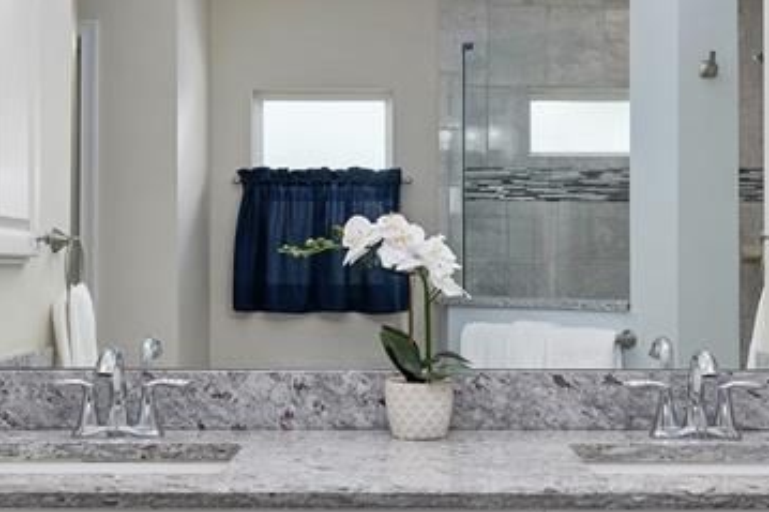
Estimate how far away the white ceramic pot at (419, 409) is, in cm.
227.9
